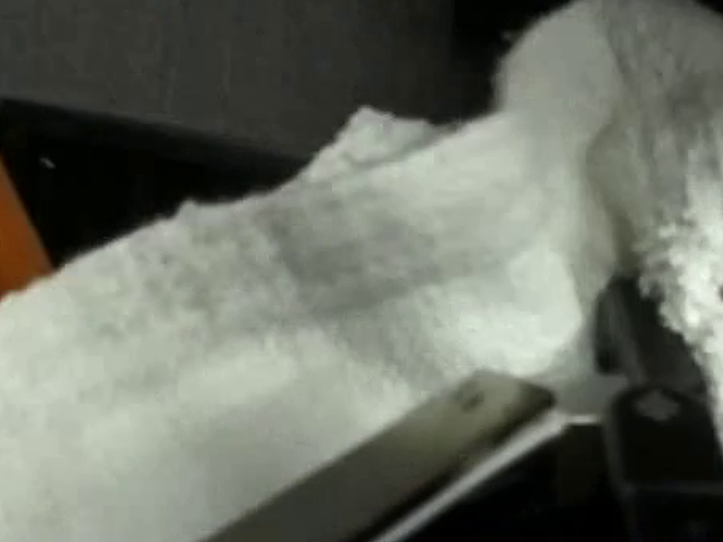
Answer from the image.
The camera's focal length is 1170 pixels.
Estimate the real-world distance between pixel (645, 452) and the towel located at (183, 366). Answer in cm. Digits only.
7
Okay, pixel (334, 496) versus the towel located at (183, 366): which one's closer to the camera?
pixel (334, 496)
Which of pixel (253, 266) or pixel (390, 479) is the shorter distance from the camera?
pixel (390, 479)
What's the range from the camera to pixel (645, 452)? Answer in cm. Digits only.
11
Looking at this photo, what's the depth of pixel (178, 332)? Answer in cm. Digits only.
16
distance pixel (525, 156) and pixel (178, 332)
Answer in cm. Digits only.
5
